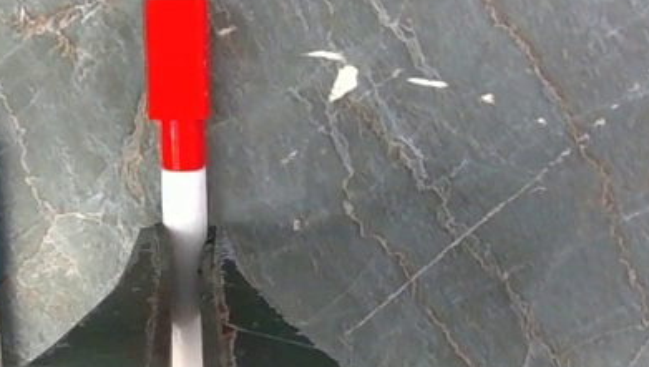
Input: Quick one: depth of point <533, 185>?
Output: 16.2 cm
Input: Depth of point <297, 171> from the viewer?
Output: 15.3 cm
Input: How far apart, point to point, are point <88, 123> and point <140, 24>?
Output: 2.3 cm
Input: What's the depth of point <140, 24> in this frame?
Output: 14.1 cm
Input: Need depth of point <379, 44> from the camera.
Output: 15.0 cm
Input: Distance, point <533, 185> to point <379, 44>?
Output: 4.5 cm
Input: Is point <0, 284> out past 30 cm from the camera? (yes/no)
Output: no
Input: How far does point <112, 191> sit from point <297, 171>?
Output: 3.9 cm
